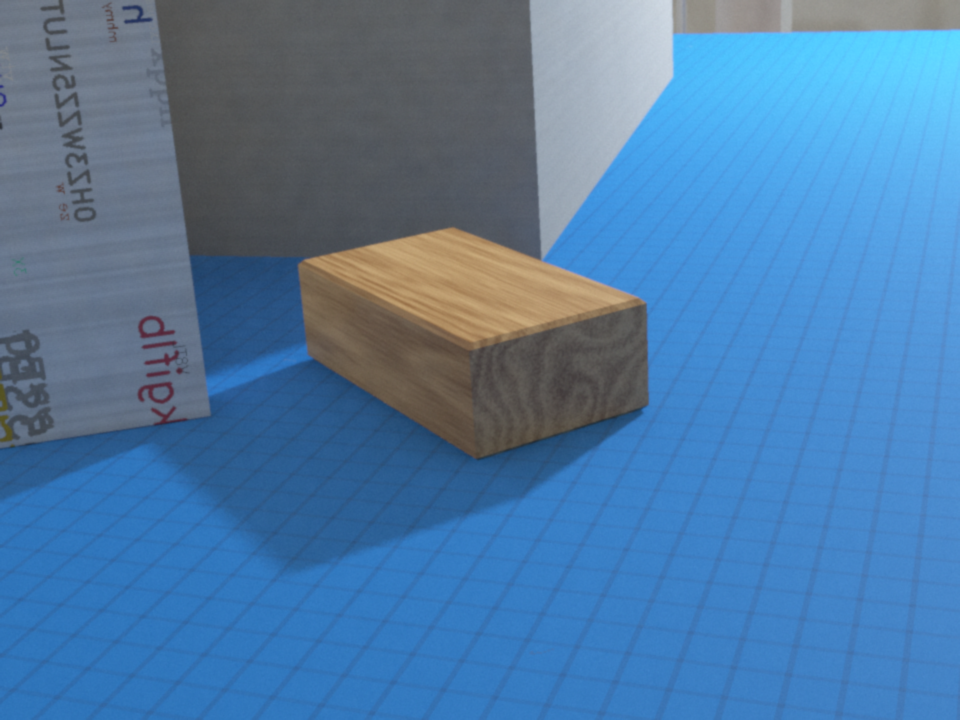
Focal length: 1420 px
more distant of the spot at pixel (50, 452) / the spot at pixel (950, 1): the spot at pixel (950, 1)
the block @ (476, 338) observed depth: 359mm
est. distance the block @ (476, 338) to the spot at pixel (808, 361): 115mm
straight-line distance the spot at pixel (356, 449) to the spot at pixel (50, 452): 85mm
depth at the spot at pixel (646, 33): 777mm
